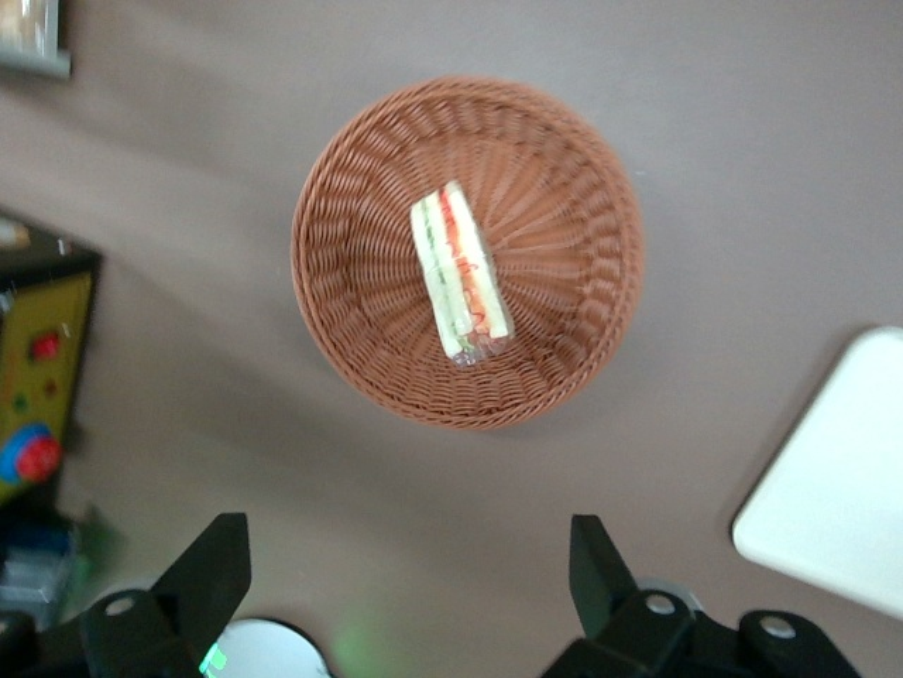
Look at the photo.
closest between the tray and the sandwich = The sandwich.
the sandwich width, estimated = 52mm.
